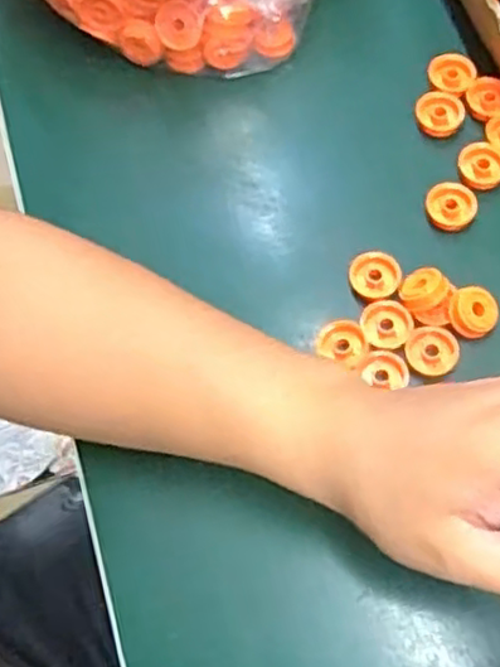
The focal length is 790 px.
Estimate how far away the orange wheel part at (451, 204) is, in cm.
43.0
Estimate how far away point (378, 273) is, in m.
0.412
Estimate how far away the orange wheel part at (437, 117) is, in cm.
44.6
